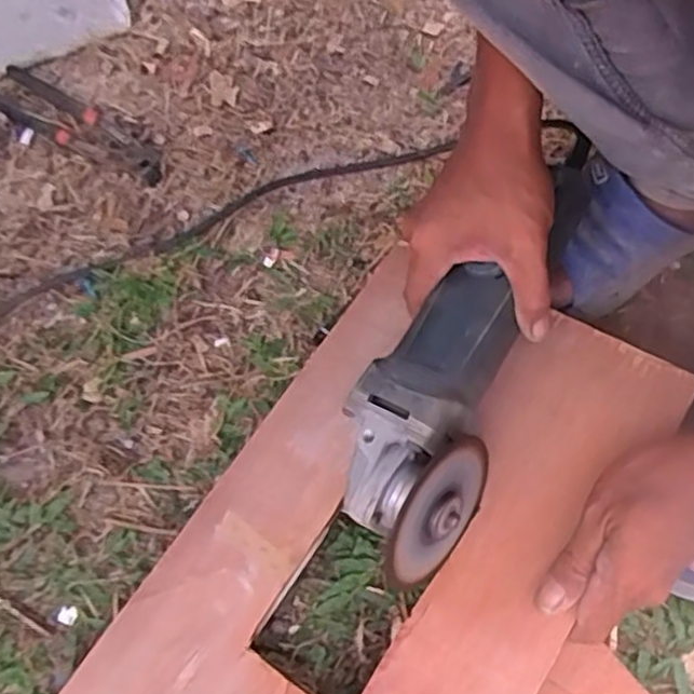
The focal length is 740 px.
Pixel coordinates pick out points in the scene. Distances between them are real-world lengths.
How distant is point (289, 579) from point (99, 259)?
327 millimetres

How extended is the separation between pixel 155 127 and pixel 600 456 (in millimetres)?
514

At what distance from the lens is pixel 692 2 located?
1.159 feet

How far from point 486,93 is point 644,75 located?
0.094m

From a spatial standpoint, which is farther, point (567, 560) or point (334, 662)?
point (334, 662)

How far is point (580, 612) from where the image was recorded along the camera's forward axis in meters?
0.403

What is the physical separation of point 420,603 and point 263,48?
560 mm

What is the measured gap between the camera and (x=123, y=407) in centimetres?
59.7

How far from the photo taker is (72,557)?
550 millimetres

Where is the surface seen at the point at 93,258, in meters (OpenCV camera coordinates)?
(-0.199, -0.071, 0.665)

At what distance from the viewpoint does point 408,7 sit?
735 mm

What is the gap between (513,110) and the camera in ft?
1.400

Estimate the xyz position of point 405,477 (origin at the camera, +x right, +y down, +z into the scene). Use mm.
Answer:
(36, 76, 421)

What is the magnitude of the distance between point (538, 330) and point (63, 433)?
1.189 ft

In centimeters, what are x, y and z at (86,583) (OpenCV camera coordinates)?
(-16.9, 16.2, 54.0)

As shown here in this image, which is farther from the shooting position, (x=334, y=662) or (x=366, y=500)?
(x=334, y=662)

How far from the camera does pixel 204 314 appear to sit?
24.35 inches

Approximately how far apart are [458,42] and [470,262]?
13.30 inches

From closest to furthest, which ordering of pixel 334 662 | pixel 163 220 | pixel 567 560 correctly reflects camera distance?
1. pixel 567 560
2. pixel 334 662
3. pixel 163 220

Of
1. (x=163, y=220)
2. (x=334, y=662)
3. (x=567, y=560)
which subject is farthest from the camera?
(x=163, y=220)

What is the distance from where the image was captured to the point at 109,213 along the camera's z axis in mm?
689

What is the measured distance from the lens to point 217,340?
608 mm
